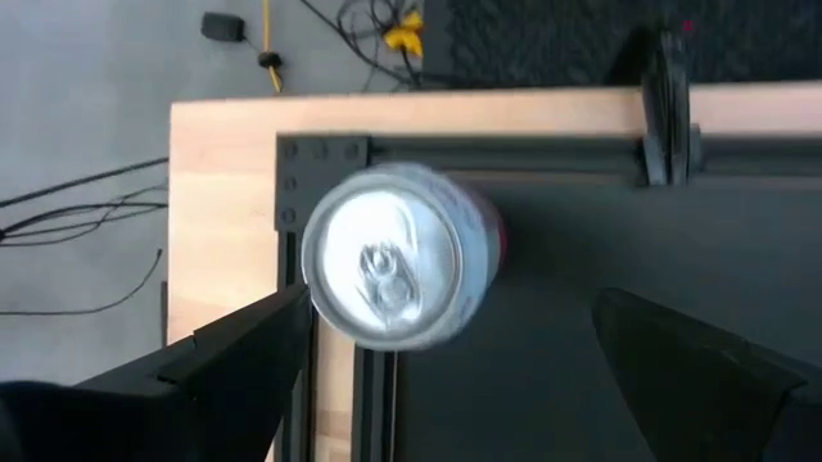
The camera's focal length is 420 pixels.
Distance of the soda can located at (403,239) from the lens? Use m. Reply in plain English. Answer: The soda can located at (403,239) is at a depth of 0.130 m.
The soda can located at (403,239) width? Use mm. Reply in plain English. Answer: The soda can located at (403,239) measures 63 mm across.
